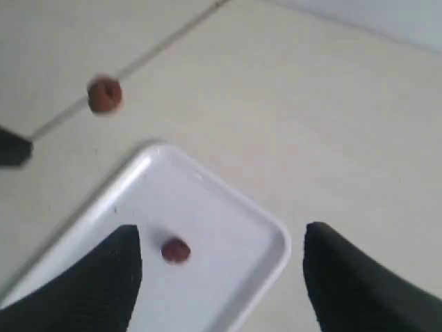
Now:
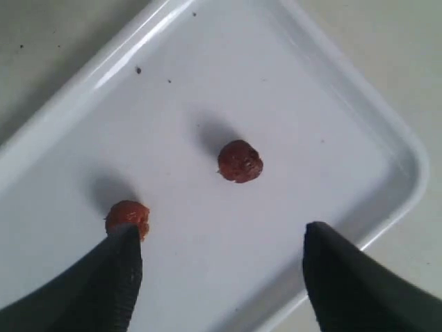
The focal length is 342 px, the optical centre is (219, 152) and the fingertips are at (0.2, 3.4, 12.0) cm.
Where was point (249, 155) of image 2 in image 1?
[180, 246]
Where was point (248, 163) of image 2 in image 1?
[180, 250]
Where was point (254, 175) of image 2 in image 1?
[185, 257]
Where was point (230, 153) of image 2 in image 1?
[168, 247]
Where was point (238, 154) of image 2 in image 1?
[173, 247]
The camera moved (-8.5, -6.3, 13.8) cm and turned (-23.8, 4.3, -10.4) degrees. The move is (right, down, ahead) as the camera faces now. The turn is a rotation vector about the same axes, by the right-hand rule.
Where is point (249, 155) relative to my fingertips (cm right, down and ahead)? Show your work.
Same point in image 1: (180, 246)
Lens distortion: small
With the camera's turn undone = (180, 246) rotated by (23.8, -4.3, 10.4) degrees = (151, 91)
Disparity in x = 151 - 249 = -98 px
Pixels from centre = 151 - 219 = -68 px
Depth = (focal length * move right - pixels from centre * move ahead) / disparity = (342 * (-8.5) - (-68) * 13.8) / (-98) = (-2907 - (-938.4)) / (-98) = -1968.6 / (-98) = 20.1 cm
Right of the camera = (x - centre x) * depth / focal length = (249 - 219) * 20.1 / 342 = 1.8 cm
Down from the camera = (y - centre y) * depth / focal length = (155 - 152) * 20.1 / 342 = 0.2 cm
Offset = (right, down, depth) - fingertips = (1.8, 0.2, 20.1) - (0.2, 3.4, 12.0) = (1.6, -3.2, 8.1) cm
Between the fingers? no
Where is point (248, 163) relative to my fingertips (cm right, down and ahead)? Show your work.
Same point in image 1: (180, 250)
Lens distortion: small
With the camera's turn undone = (180, 250) rotated by (23.8, -4.3, 10.4) degrees = (151, 95)
Disparity in x = 151 - 248 = -97 px
Pixels from centre = 151 - 219 = -68 px
Depth = (focal length * move right - pixels from centre * move ahead) / disparity = (342 * (-8.5) - (-68) * 13.8) / (-97) = (-2907 - (-938.4)) / (-97) = -1968.6 / (-97) = 20.3 cm
Right of the camera = (x - centre x) * depth / focal length = (248 - 219) * 20.3 / 342 = 1.7 cm
Down from the camera = (y - centre y) * depth / focal length = (163 - 152) * 20.3 / 342 = 0.7 cm
Offset = (right, down, depth) - fingertips = (1.7, 0.7, 20.3) - (0.2, 3.4, 12.0) = (1.5, -2.7, 8.3) cm
Between the fingers? no
